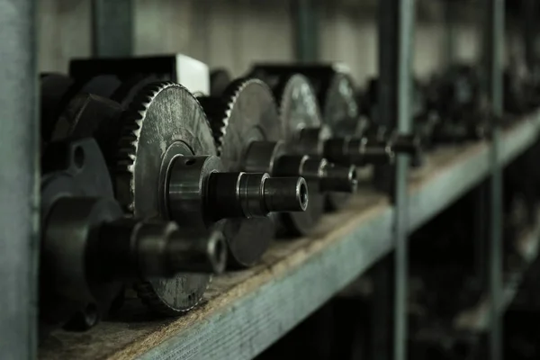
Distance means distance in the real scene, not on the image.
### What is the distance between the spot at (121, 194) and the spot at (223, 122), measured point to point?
0.27 metres

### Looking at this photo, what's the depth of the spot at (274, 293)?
1.46 metres

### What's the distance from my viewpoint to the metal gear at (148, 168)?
1.23 metres

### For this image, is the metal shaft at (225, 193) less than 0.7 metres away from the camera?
nope

